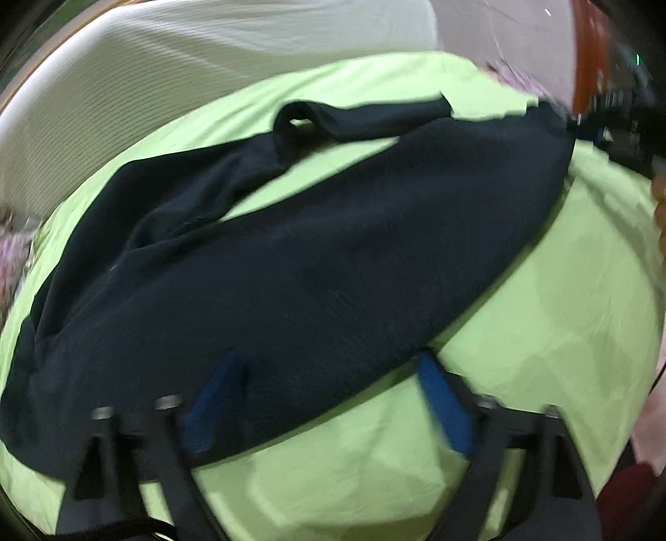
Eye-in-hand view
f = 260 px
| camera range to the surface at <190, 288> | 151 mm. |
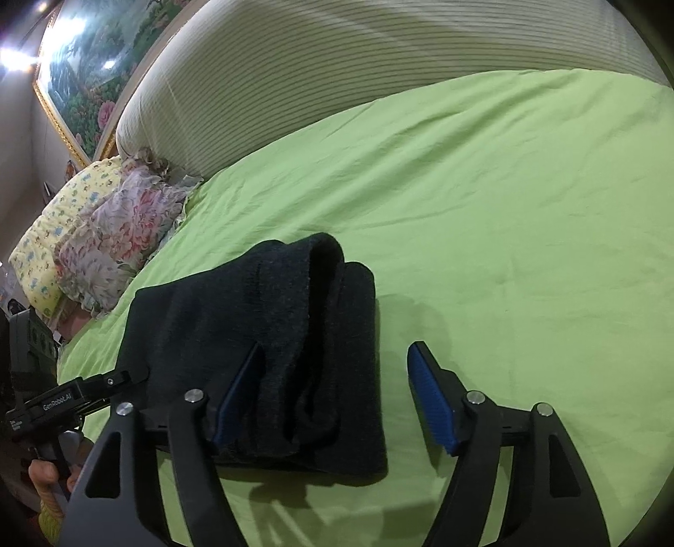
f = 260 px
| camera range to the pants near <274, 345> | 103 mm. |
